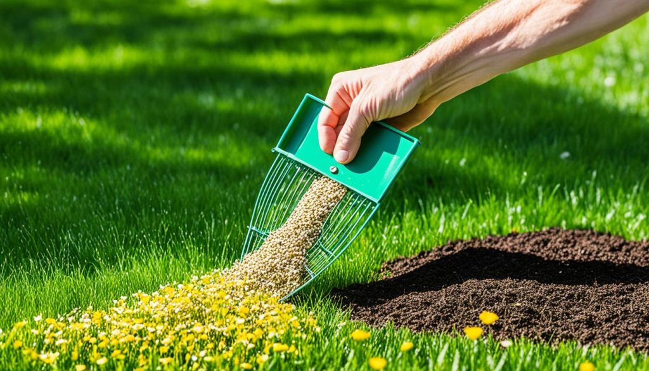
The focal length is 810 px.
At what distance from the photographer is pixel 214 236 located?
3615mm

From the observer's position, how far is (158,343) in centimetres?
258

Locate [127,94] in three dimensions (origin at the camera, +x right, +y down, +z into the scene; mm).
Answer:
(-1399, -642, 5730)

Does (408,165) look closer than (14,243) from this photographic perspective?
No

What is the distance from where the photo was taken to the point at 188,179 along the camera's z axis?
14.0 ft

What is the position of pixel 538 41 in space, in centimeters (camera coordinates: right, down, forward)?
(73, -49, 277)

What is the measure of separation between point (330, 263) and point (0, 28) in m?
5.51

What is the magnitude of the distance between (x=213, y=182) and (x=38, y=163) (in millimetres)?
1003

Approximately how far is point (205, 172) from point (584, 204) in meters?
2.03

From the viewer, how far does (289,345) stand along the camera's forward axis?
2.57 meters

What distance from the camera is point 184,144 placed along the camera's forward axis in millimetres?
4906

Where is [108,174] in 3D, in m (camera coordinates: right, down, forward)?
(-1.16, -0.06, 4.35)

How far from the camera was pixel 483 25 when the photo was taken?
2865 millimetres

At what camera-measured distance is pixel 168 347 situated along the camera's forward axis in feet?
8.38

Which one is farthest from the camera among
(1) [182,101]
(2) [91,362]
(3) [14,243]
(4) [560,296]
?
(1) [182,101]

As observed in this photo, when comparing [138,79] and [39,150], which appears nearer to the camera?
[39,150]

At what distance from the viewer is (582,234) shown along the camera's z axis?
371 centimetres

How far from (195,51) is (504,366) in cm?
496

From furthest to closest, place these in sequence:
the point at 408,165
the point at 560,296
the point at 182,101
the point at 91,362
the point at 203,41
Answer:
the point at 203,41 → the point at 182,101 → the point at 408,165 → the point at 560,296 → the point at 91,362

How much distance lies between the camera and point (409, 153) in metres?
2.93

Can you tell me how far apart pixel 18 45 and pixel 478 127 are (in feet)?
13.0

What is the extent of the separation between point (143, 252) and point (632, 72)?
14.9ft

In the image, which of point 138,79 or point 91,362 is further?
point 138,79
